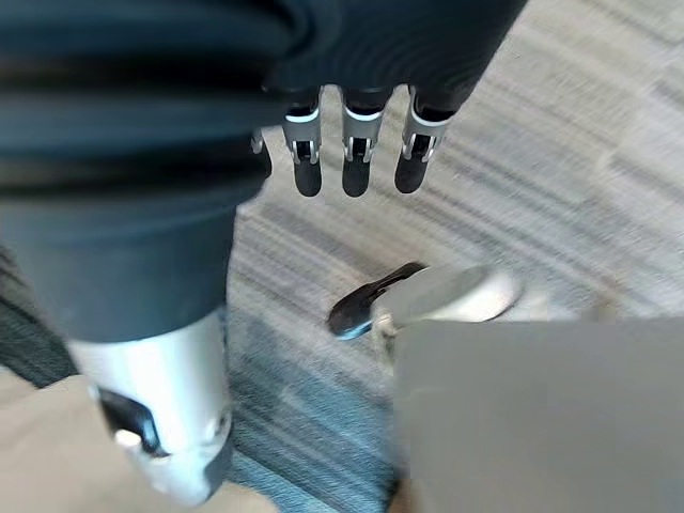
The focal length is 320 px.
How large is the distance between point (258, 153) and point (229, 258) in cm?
2.7

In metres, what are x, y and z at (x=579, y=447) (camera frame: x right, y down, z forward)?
(0.104, 0.076, 0.136)

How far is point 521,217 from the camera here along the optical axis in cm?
54.9

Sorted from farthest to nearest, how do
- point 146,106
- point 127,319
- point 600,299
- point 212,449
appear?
point 600,299 → point 212,449 → point 127,319 → point 146,106

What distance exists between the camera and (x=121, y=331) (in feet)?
0.228

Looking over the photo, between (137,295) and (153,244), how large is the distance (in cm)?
1.3

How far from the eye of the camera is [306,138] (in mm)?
137

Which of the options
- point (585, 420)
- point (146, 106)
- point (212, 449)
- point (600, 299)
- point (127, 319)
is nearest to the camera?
point (146, 106)

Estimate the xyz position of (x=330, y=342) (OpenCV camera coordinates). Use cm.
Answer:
(-0.5, 12.7, 55.8)

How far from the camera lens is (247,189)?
0.062 meters

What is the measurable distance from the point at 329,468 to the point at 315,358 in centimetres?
18.7

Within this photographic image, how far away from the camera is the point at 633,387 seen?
0.133m

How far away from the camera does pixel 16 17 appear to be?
0.037 m

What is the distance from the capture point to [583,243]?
0.544m

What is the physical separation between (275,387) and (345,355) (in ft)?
0.448

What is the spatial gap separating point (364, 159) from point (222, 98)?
0.415 ft

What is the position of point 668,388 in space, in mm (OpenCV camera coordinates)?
(132, 47, 124)

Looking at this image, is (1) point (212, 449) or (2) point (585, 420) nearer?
(1) point (212, 449)

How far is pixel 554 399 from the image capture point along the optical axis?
15.4cm

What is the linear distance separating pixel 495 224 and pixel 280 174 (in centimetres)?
38.1

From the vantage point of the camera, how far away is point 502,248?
0.545 metres

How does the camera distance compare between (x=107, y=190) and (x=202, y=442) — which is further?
(x=202, y=442)

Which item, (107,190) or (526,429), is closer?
(107,190)
